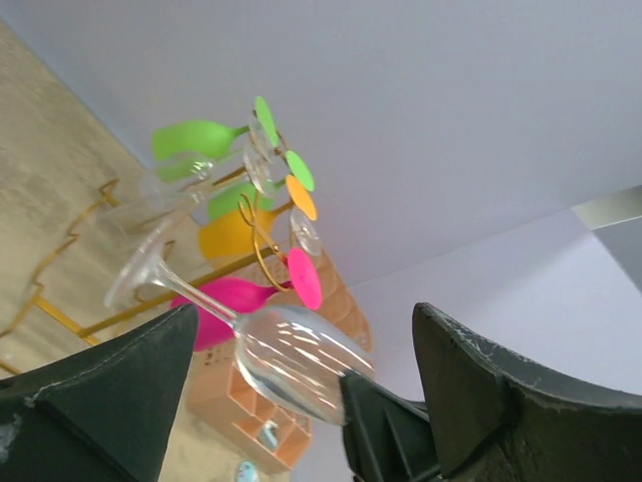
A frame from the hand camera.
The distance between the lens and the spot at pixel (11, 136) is 55.4 cm.
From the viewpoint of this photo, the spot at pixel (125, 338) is 10.3 cm away.
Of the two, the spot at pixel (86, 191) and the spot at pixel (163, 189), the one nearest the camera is the spot at pixel (163, 189).
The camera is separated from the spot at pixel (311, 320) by 27.5 cm.
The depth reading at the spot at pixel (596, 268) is 97.5 cm.
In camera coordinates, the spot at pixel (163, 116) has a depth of 79.2 cm.
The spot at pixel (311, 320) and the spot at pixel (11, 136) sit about 56.3 cm from each other.
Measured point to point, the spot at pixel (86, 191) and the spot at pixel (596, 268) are 114.3 cm apart.
